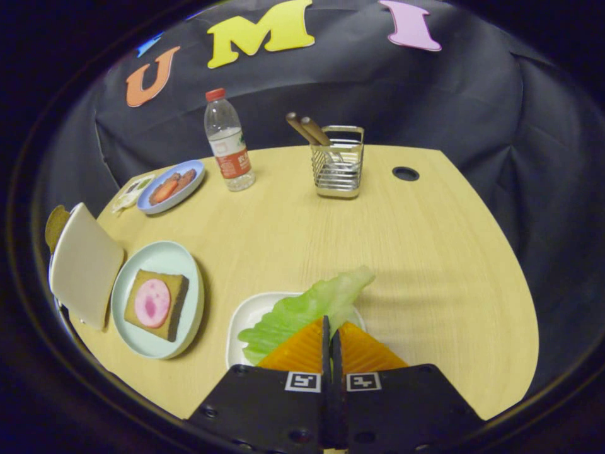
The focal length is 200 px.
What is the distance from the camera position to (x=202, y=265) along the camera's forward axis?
265 mm

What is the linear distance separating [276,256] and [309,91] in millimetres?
546

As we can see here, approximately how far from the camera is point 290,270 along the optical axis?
0.239 metres

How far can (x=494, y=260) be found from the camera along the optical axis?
18.3 cm

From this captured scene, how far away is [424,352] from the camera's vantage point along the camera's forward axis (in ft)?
0.433

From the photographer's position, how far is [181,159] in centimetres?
67.2

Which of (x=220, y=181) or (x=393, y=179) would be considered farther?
(x=220, y=181)

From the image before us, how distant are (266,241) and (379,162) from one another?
30.5 cm

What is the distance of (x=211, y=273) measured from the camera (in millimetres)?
252

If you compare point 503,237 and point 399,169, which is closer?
point 503,237

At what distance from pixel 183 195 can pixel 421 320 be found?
1.575ft

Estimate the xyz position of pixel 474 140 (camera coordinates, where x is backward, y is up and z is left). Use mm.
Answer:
(-447, 364, -583)

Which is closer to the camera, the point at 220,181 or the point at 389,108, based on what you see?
the point at 220,181

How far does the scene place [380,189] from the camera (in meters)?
0.332

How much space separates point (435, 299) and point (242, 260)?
9.61 inches

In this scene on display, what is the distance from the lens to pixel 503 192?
450mm

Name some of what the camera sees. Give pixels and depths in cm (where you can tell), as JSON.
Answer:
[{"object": "light wooden table", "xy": [429, 252], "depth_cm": 22.2}, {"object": "metal wire utensil holder", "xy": [338, 167]}, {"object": "small white square tray", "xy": [241, 323], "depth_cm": 19.1}, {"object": "smaller blue plate", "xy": [193, 183], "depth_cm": 39.6}, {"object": "round pale-blue plate", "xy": [177, 343]}, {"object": "pale packet", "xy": [130, 192]}]

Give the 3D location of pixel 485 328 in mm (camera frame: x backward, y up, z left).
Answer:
(-123, -132, -196)
